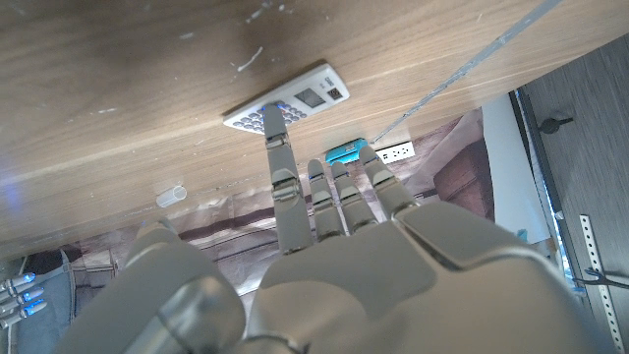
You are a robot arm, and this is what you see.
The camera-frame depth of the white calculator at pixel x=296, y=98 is 15 centimeters.
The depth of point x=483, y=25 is 14 centimeters.
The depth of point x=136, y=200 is 38 centimeters.
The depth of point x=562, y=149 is 131 centimeters.
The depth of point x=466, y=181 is 74 centimeters.
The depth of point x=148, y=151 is 19 centimeters.
